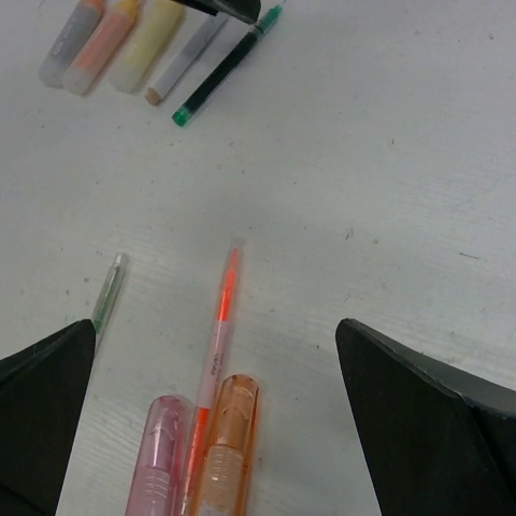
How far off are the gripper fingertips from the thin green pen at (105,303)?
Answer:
Roughly 14.2 cm.
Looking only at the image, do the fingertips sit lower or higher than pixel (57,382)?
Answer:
Higher.
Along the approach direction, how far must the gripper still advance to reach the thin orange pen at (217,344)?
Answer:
Roughly 3.6 cm.
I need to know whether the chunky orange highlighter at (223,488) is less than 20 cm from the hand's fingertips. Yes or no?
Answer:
Yes.
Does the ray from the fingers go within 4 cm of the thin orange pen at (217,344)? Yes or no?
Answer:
No.
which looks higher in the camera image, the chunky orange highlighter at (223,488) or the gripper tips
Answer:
The gripper tips.
